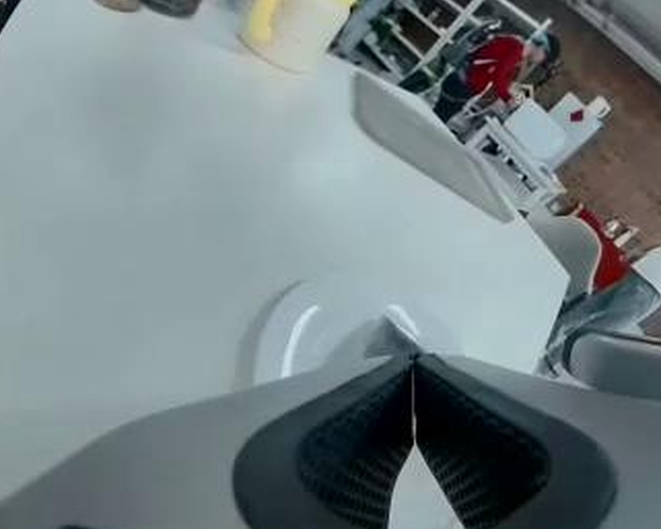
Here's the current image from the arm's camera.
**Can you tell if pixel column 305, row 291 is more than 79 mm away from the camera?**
Yes

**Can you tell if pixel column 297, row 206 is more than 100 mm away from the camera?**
Yes

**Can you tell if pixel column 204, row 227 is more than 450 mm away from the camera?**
No

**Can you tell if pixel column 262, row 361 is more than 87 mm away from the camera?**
Yes

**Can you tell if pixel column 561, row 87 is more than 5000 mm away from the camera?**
No

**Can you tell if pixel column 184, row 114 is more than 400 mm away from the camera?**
No

